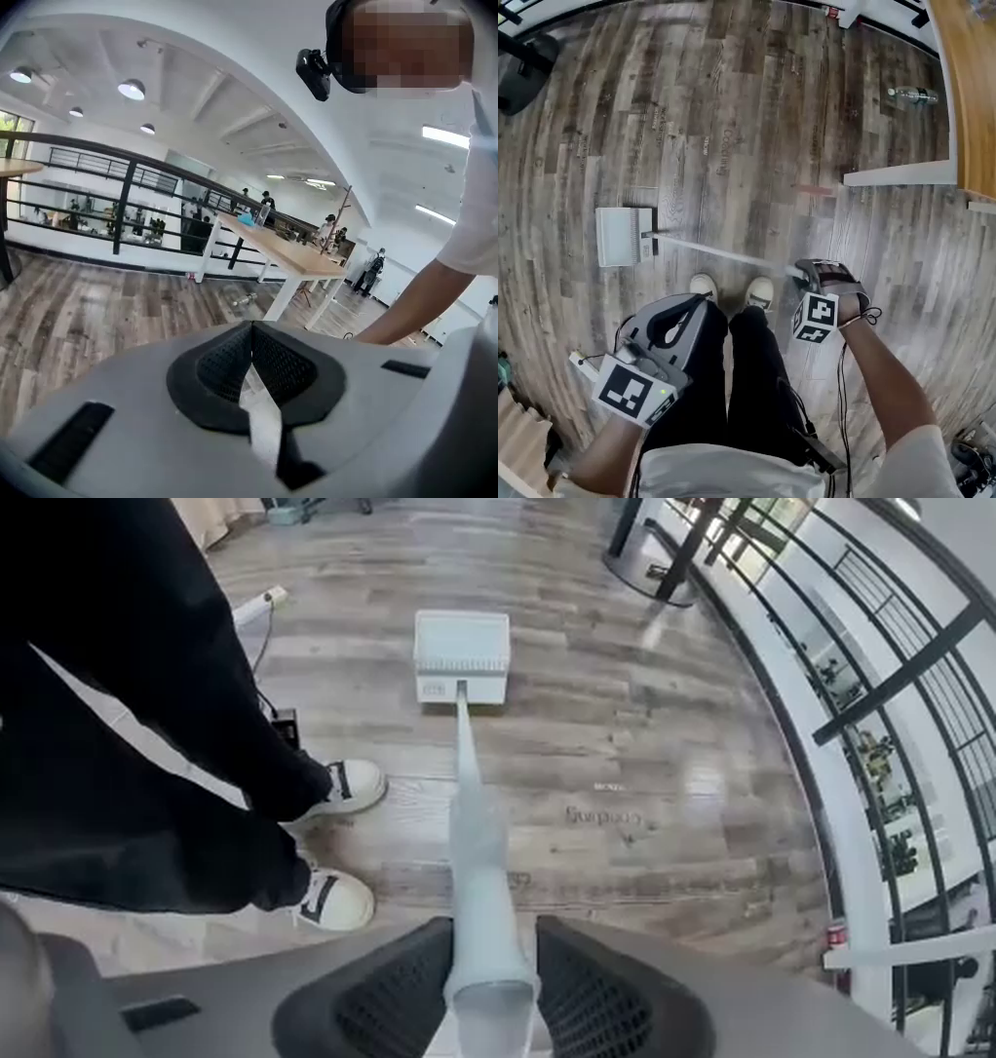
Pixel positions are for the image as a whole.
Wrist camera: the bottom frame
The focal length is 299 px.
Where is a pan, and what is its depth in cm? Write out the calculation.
Location: (463, 656)
Edges: (415, 658), (510, 658)
Apparent span = 510 - 415 = 95 px
True span ≈ 23.4 cm
Distance from the camera = focal length × true span / apparent span = 299 × 23.4 / 95 = 73.6 cm
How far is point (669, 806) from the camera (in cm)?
75.9
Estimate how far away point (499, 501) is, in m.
1.57
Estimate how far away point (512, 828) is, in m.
0.67
